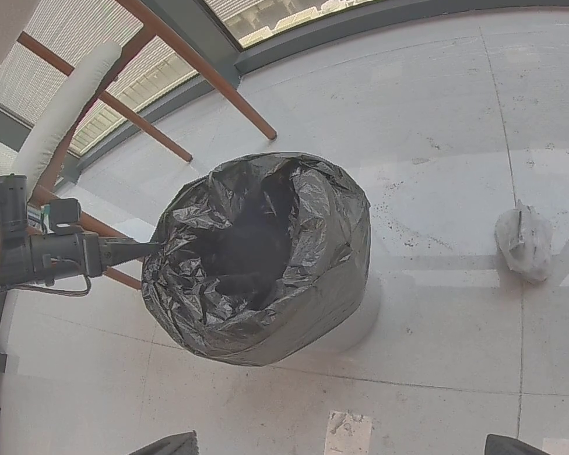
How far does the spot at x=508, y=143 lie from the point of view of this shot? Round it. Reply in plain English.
The distance between the lens and the spot at x=508, y=143 is 45 cm.

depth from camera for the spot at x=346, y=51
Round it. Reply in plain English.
The camera is separated from the spot at x=346, y=51 by 83 cm.

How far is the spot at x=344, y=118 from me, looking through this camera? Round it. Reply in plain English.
The camera's distance to the spot at x=344, y=118 comes out to 69 cm.

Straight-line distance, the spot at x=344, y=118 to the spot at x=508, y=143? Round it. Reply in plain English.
The segment joining the spot at x=344, y=118 and the spot at x=508, y=143 has a length of 36 cm.

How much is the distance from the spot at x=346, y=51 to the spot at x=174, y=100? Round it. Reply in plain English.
The spot at x=346, y=51 and the spot at x=174, y=100 sit about 77 cm from each other.

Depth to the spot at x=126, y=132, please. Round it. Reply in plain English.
The spot at x=126, y=132 sits 150 cm from the camera.

